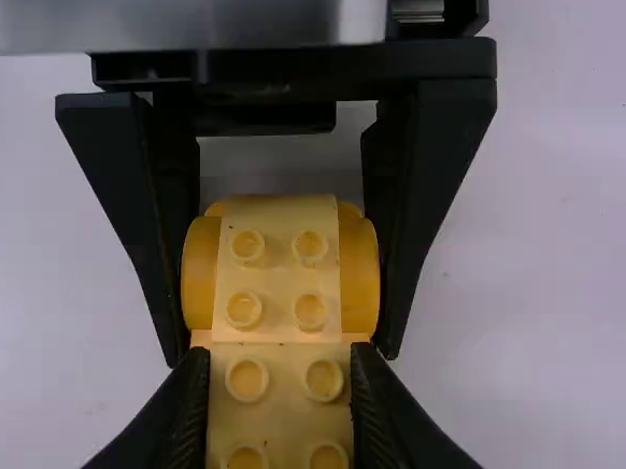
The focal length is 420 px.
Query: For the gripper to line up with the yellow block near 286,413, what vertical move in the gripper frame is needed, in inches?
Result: down: 0.2
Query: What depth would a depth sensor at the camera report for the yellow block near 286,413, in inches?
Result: 3.6
